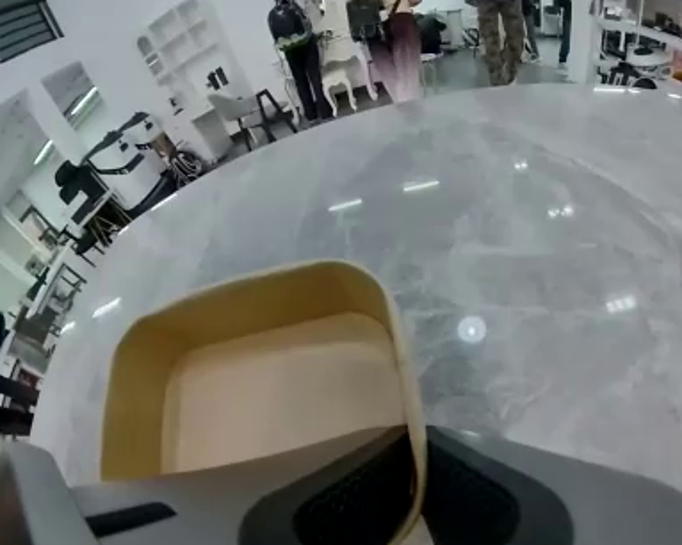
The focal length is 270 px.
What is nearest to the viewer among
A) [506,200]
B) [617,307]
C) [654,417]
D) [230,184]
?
[654,417]

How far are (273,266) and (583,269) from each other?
8.81 inches

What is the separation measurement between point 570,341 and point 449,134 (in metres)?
0.251

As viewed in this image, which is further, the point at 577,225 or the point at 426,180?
the point at 426,180

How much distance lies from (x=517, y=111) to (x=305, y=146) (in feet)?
0.930

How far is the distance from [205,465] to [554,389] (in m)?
0.209

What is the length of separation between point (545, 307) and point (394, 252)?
10.4 centimetres

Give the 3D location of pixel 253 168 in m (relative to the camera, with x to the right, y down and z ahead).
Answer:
(-0.133, -0.154, 0.402)

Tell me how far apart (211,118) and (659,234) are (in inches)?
156.37

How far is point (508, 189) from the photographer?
0.589 ft

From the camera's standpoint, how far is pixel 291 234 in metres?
0.246

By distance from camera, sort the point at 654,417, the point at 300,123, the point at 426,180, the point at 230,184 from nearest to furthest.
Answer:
the point at 654,417 < the point at 426,180 < the point at 230,184 < the point at 300,123

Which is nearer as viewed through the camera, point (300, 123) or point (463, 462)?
point (463, 462)

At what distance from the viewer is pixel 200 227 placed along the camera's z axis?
1.130ft

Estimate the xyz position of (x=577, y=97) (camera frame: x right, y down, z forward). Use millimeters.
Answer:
(303, -257, 246)

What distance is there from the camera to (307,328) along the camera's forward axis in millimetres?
164

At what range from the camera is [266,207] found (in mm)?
300

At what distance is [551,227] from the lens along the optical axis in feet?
0.471

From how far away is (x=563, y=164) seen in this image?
175 mm

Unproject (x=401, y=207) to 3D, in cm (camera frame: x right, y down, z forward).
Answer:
(4.7, -5.3, 21.1)

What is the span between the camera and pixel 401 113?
1.136ft

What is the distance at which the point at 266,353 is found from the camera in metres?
0.166

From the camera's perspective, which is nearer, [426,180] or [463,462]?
[463,462]
